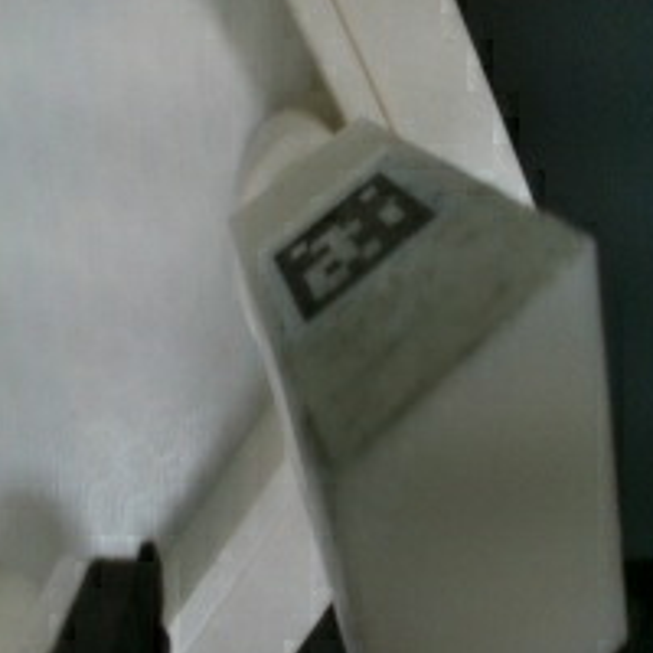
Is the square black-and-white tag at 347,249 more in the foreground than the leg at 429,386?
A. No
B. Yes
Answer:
A. No
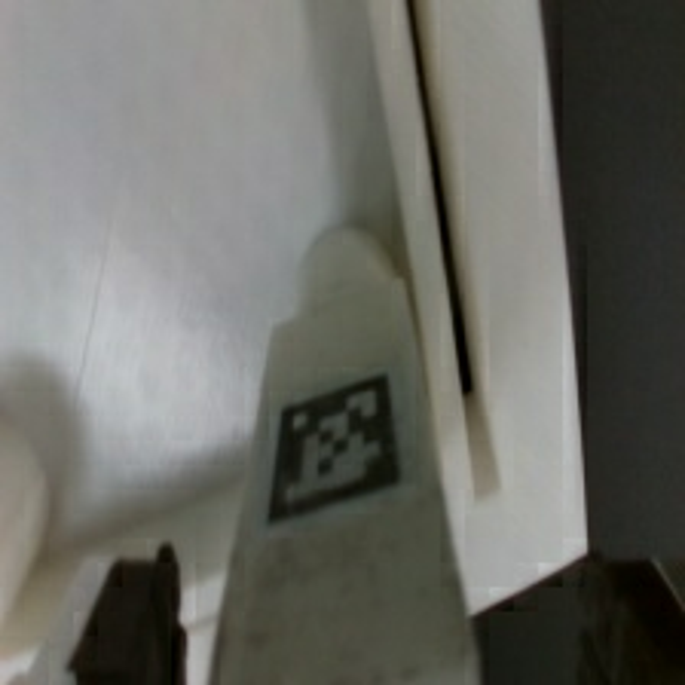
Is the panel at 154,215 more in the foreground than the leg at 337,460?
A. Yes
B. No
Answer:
B. No
